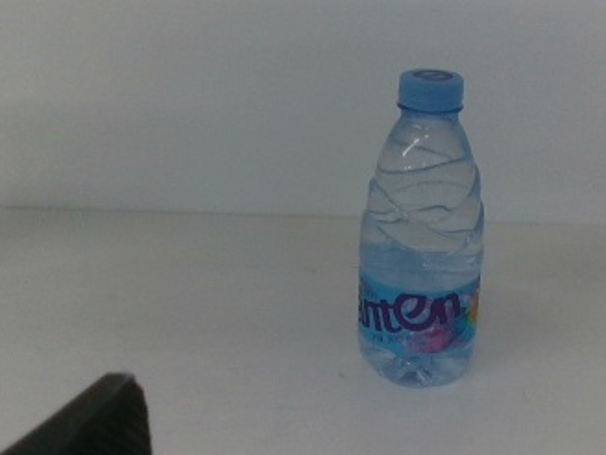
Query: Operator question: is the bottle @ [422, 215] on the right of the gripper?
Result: Yes.
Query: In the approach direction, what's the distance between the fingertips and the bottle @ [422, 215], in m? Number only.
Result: 0.298
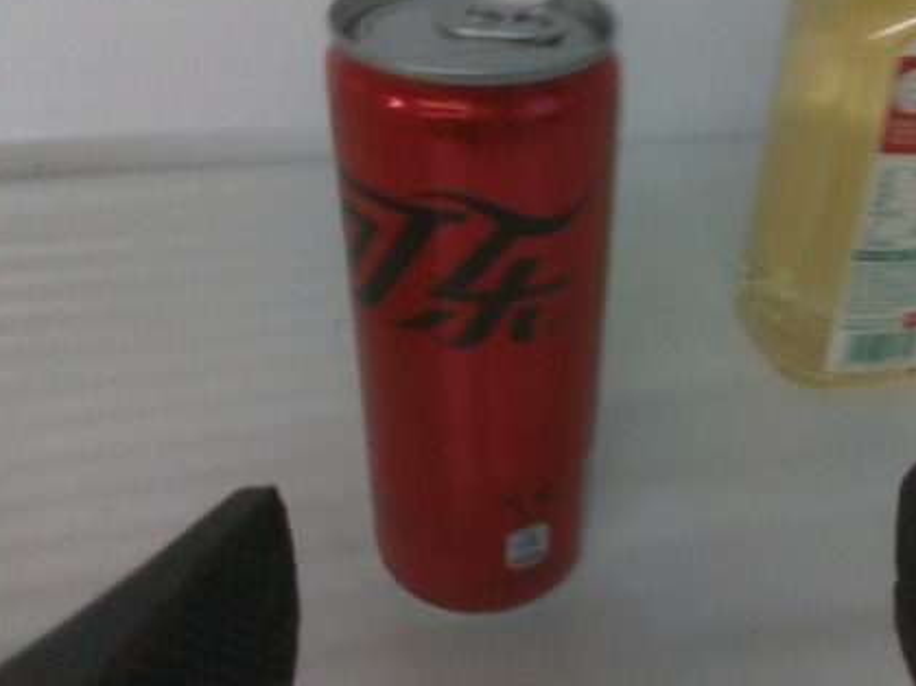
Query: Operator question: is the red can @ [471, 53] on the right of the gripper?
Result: No.
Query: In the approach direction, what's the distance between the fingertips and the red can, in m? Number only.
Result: 0.078
